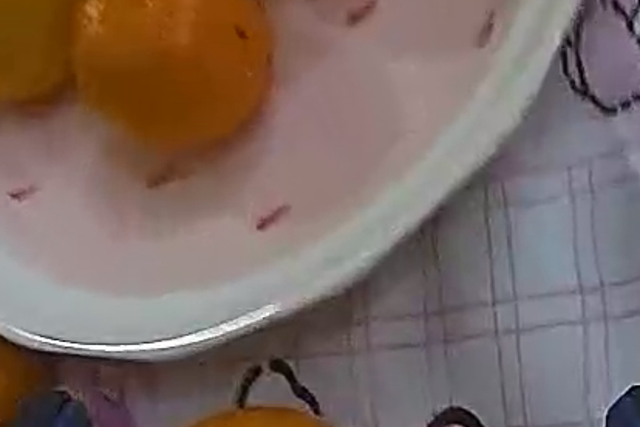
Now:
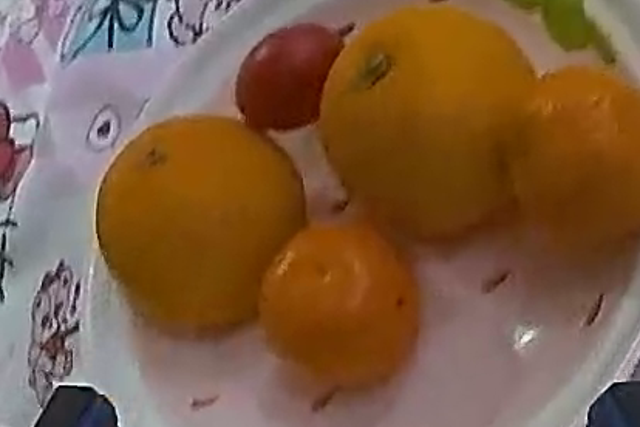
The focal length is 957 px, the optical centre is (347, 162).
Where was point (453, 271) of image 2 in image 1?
[313, 7]
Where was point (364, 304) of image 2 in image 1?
[194, 33]
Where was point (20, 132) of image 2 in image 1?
out of view
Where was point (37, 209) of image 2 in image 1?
out of view
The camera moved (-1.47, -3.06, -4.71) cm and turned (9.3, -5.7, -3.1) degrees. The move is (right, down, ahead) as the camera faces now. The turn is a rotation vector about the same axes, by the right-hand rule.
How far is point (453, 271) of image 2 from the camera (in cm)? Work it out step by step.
Match in image 1: (313, 7)
Lens distortion: small
Corrected for the turn = (313, 7) rotated by (-9.3, 5.7, 3.1) degrees = (412, 165)
Shift in y = 165 - 271 = -106 px
Pixels from centre = 165 - 162 = 3 px
Depth = (focal length · move down - pixels from centre · move ahead) / shift = (957 · (-3.06) - 3 · (-4.71)) / (-106) = (-2928.42 - (-14.13)) / (-106) = -2914.29 / (-106) = 27.5 cm
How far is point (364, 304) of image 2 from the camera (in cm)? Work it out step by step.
Match in image 1: (194, 33)
Lens distortion: small
Corrected for the turn = (194, 33) rotated by (-9.3, 5.7, 3.1) degrees = (294, 184)
Shift in y = 184 - 304 = -120 px
Pixels from centre = 184 - 162 = 22 px
Depth = (focal length · move down - pixels from centre · move ahead) / shift = (957 · (-3.06) - 22 · (-4.71)) / (-120) = (-2928.42 - (-103.62)) / (-120) = -2824.8 / (-120) = 23.5 cm
